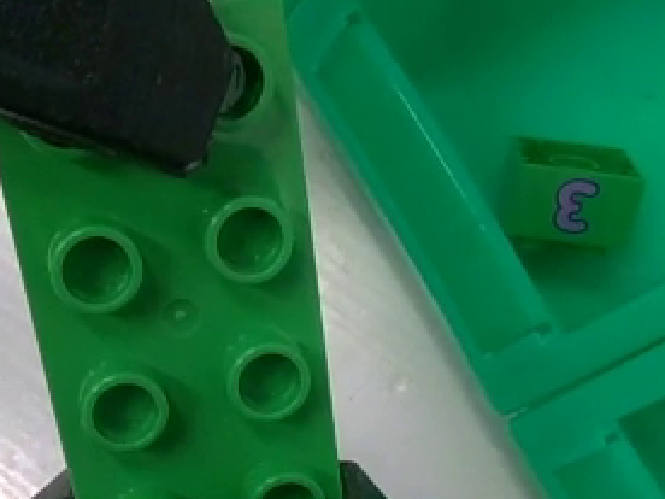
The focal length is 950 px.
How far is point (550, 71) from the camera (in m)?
0.273
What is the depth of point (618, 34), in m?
0.273
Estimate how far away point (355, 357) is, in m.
0.272
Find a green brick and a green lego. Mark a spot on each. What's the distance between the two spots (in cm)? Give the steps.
Green brick: pixel (567, 191), depth: about 23.6 cm
Green lego: pixel (172, 288), depth: about 10.6 cm
Gap across the image: about 9.4 cm
Depth gap = 23.6 - 10.6 = 13.0 cm
Straight-line distance = sqrt(gap across the image^2 + depth gap^2) = sqrt(9.4^2 + 13.0^2) = 16.0 cm
